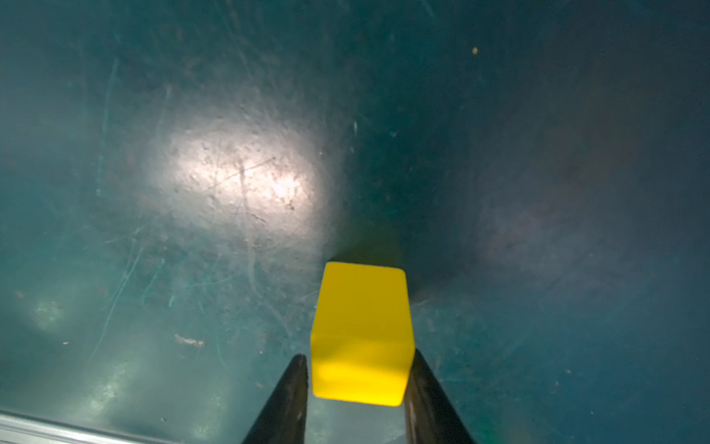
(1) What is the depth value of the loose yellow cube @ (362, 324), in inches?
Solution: Looks like 3.3 in.
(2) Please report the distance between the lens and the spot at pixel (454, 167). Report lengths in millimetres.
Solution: Looks like 84 mm.
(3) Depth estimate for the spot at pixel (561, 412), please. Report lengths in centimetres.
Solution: 14.6 cm from the camera.
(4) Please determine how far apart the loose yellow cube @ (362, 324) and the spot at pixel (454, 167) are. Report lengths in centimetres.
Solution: Roughly 5.2 cm.
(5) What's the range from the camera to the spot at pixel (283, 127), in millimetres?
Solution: Looks like 80 mm.
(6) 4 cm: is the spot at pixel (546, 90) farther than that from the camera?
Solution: yes
